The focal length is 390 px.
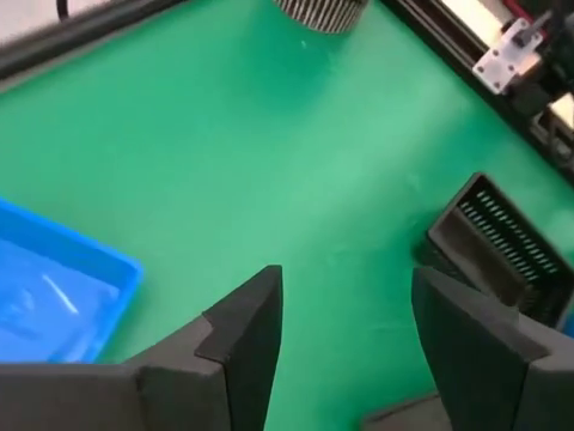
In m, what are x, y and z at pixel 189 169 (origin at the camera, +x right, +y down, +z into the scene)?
(-0.089, -0.042, 0.361)

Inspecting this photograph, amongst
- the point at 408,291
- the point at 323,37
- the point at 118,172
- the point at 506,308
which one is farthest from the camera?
the point at 323,37

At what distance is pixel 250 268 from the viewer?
13.52 inches

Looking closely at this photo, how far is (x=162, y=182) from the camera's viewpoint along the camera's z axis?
0.350m

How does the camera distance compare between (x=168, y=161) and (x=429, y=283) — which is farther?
(x=168, y=161)

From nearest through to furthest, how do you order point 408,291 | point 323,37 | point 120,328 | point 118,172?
point 120,328, point 118,172, point 408,291, point 323,37

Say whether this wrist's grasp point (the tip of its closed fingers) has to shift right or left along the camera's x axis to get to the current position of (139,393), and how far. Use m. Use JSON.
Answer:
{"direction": "left", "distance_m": 0.031}

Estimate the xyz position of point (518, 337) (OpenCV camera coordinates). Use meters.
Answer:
(0.039, 0.020, 0.062)

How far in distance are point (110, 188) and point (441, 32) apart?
46.8cm

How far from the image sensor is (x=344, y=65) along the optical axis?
46.3 cm

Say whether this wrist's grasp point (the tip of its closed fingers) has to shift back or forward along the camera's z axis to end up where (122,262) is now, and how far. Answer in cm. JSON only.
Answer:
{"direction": "forward", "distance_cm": 15.5}

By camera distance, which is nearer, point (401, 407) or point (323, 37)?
point (401, 407)

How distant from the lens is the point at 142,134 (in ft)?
1.184

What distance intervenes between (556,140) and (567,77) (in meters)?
0.090

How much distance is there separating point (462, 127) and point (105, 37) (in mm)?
417

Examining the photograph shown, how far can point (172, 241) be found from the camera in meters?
0.334

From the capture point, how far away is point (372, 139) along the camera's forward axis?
1.427ft

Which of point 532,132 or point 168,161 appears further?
point 532,132

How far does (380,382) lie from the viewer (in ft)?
1.106

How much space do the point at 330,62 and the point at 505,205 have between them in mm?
254

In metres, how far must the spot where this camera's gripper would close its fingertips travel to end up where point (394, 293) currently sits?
0.284

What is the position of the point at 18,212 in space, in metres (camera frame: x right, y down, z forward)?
(-0.169, -0.002, 0.254)

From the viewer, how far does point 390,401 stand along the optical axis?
33.3 centimetres

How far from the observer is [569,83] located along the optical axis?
1.463ft

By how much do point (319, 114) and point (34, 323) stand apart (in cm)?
32.0

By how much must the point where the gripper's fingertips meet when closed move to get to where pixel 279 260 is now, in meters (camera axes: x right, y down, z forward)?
(-0.024, 0.021, 0.245)

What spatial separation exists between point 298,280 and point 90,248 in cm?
17.0
